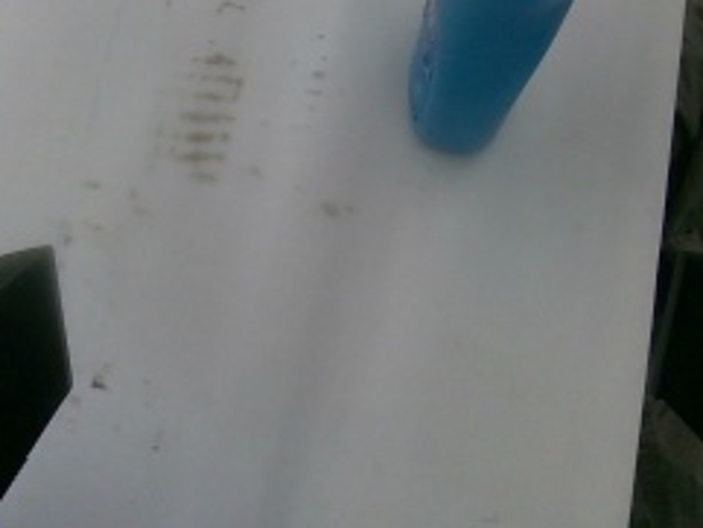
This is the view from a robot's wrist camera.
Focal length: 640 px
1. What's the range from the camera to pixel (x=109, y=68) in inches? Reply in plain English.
The image puts pixel (x=109, y=68) at a depth of 13.2 inches.
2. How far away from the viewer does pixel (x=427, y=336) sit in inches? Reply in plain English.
In this image, the depth of pixel (x=427, y=336) is roughly 12.3 inches.
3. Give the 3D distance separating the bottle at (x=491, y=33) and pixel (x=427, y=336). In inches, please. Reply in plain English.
Between the bottle at (x=491, y=33) and pixel (x=427, y=336), the distance is 5.8 inches.
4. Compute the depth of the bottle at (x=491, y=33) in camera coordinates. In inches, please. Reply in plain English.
The bottle at (x=491, y=33) lies at roughly 8.8 inches from the camera.
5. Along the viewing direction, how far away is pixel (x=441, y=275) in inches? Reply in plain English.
The camera's distance to pixel (x=441, y=275) comes out to 12.6 inches.
